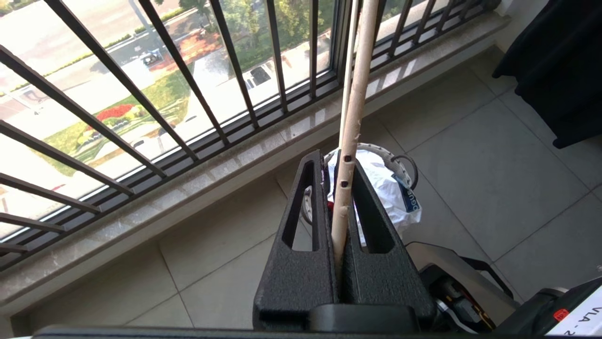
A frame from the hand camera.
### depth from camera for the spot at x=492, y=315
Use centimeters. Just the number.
100.5

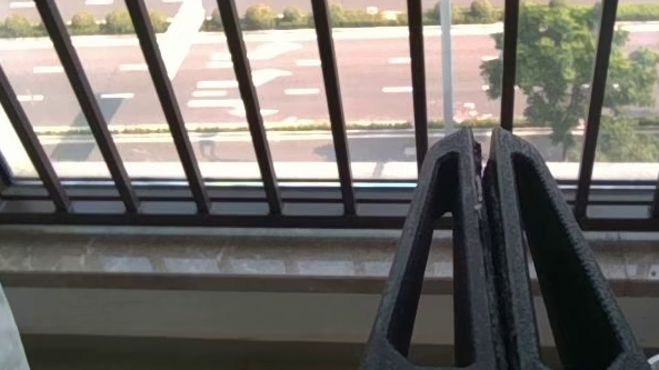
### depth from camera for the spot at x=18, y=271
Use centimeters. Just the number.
129.8

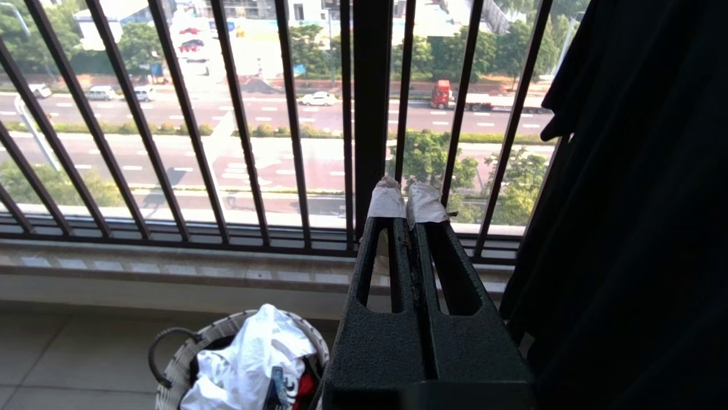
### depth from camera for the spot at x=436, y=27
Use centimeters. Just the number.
78.1

